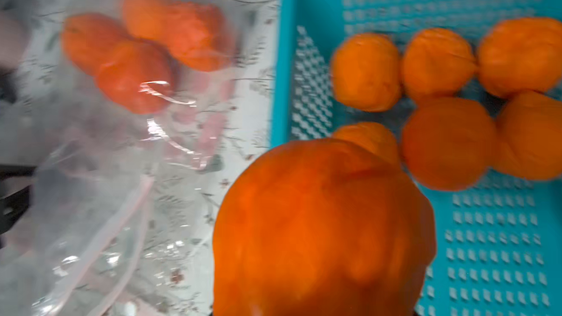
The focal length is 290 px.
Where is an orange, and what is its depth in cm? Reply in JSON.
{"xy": [524, 51], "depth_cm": 23.5}
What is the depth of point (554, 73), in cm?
23.1
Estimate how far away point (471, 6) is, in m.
0.266
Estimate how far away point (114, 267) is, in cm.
31.3
